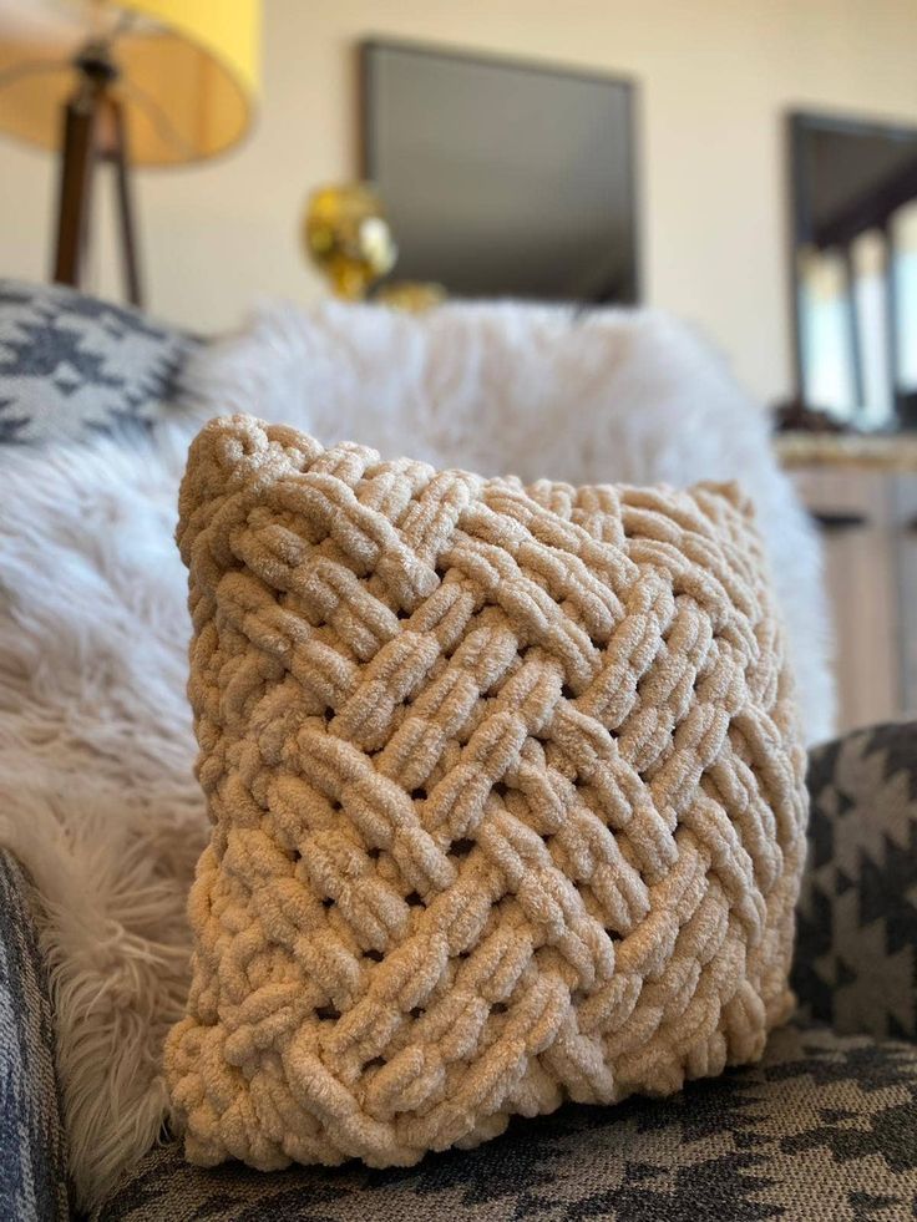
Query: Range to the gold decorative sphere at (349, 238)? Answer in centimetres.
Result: 242.8 cm.
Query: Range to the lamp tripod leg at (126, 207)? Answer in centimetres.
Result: 225.6 cm.
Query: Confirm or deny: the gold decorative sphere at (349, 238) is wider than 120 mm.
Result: Yes.
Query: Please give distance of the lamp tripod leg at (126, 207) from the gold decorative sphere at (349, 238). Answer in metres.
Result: 0.368 m.
